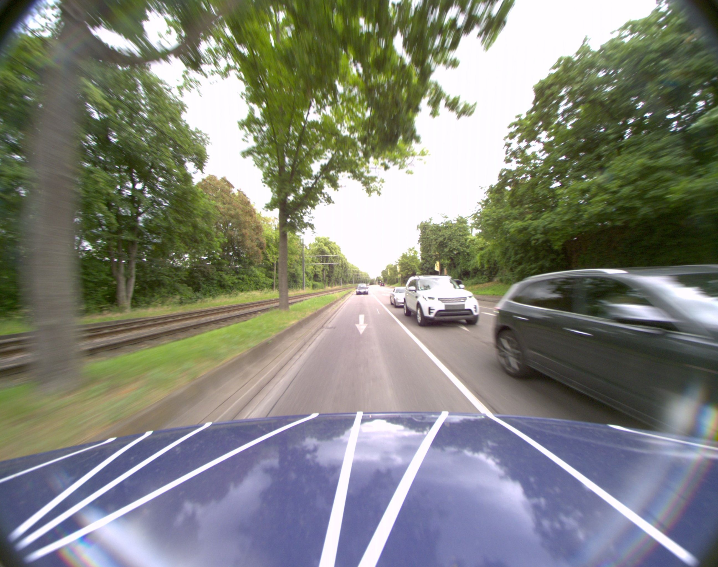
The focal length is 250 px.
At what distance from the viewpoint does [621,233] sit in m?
15.1

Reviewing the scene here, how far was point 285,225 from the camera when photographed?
9620mm

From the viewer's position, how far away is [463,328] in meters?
8.82

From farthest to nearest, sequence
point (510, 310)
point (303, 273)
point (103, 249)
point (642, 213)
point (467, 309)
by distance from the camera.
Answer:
point (303, 273) → point (103, 249) → point (642, 213) → point (467, 309) → point (510, 310)

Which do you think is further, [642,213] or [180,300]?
[180,300]

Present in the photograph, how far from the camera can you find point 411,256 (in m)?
75.1

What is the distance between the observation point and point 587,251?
17366 millimetres

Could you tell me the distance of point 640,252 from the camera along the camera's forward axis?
14073 mm

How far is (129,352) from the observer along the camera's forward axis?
23.5ft

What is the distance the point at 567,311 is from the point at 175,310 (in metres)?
20.4

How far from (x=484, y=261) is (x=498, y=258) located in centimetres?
632

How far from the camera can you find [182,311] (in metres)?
16.9

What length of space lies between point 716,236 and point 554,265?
8944mm

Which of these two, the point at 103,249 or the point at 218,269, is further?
the point at 218,269

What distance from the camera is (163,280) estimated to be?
1757cm

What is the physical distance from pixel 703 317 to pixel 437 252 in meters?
39.9

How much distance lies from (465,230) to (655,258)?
87.9 ft

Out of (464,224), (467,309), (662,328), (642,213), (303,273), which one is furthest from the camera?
(303,273)

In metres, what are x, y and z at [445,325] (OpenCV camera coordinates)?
(2.80, 1.29, 8.34)

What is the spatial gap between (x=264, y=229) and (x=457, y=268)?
2847 centimetres

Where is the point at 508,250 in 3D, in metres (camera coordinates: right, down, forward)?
(13.52, -3.26, 22.94)

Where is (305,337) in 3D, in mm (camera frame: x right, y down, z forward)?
(-1661, 1545, 7586)

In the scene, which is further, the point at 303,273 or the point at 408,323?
the point at 303,273
